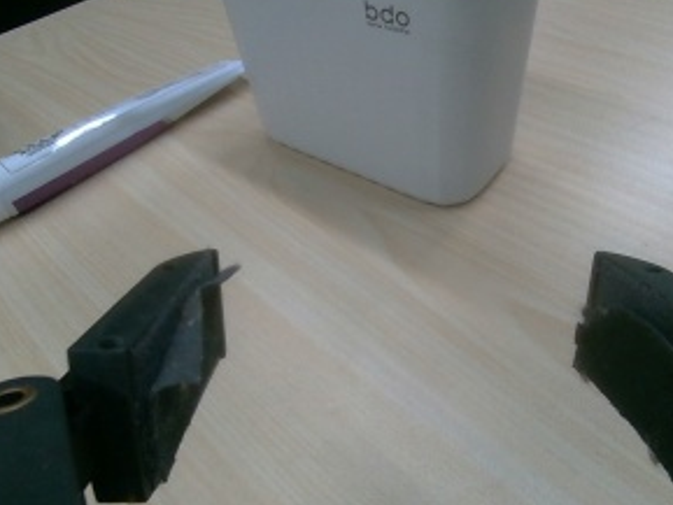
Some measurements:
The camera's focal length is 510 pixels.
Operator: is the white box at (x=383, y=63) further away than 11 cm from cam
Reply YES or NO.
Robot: YES
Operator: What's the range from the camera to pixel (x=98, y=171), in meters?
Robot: It's 0.309 m away.
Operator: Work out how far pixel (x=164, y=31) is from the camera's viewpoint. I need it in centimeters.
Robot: The camera is 43.4 cm from pixel (x=164, y=31).
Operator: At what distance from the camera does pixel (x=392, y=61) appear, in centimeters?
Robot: About 21.0 cm.
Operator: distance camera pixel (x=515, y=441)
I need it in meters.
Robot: That's 0.175 m.
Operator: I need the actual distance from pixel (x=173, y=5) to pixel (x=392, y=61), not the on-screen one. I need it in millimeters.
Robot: Close to 347 mm.
